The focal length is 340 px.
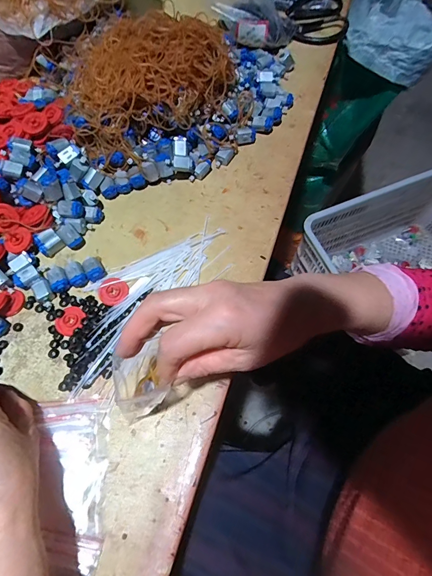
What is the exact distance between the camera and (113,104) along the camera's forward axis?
1.329 feet

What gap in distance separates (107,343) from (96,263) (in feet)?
0.305

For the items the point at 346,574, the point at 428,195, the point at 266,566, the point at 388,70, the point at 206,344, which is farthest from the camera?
the point at 428,195

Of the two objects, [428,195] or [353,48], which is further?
[428,195]

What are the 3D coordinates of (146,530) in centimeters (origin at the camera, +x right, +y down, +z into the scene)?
(-6.0, 20.8, 29.7)

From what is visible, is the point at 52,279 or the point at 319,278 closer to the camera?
the point at 319,278

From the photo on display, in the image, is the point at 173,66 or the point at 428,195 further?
the point at 428,195

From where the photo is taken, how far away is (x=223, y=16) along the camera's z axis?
504 millimetres

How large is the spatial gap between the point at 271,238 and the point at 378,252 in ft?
3.056

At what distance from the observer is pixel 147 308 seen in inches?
9.37

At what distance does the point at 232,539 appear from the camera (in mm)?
370

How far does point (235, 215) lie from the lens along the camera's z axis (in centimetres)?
42.9

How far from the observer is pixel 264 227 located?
0.417 m

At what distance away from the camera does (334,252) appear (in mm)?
1179

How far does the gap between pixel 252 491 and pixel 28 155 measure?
487 mm

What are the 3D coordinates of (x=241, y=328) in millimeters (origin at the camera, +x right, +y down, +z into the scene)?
(17, 27, 226)

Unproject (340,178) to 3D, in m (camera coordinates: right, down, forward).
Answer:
(0.331, -0.293, 0.906)

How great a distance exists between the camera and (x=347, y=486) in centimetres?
32.9

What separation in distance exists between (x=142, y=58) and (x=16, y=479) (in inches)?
17.25

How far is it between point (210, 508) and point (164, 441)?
12.4cm

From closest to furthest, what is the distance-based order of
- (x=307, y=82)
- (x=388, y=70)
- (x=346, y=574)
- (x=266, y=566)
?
(x=346, y=574)
(x=266, y=566)
(x=307, y=82)
(x=388, y=70)

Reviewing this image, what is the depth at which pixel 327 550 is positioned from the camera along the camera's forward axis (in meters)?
0.306

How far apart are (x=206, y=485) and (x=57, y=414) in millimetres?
192
